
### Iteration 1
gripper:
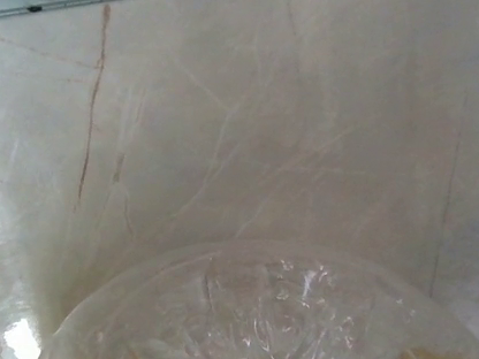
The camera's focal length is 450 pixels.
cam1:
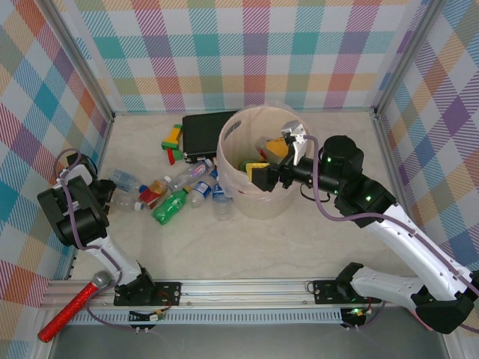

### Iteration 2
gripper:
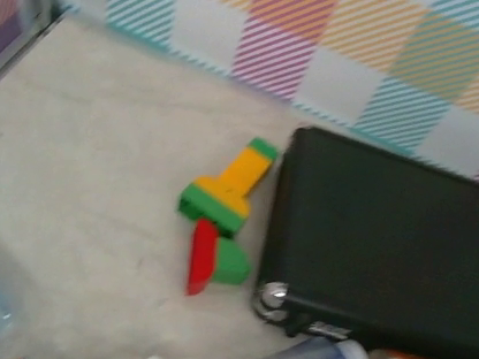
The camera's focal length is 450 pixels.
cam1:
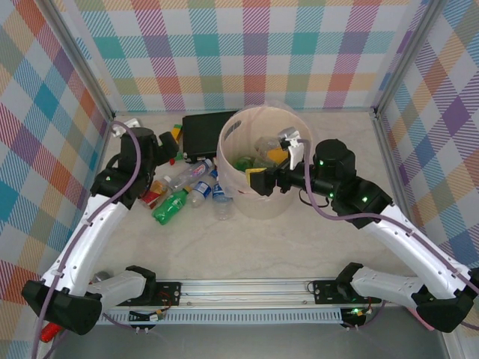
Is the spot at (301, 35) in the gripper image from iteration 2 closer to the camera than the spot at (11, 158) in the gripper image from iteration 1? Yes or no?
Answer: no
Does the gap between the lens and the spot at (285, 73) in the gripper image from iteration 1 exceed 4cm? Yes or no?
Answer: yes
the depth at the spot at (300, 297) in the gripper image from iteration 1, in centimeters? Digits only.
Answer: 7.4
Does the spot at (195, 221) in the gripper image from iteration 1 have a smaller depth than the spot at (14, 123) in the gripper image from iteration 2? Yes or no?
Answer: yes
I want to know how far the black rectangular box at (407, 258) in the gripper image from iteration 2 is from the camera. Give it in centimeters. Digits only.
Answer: 40.0
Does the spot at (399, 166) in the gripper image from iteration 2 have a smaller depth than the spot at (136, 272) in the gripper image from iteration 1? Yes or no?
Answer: no
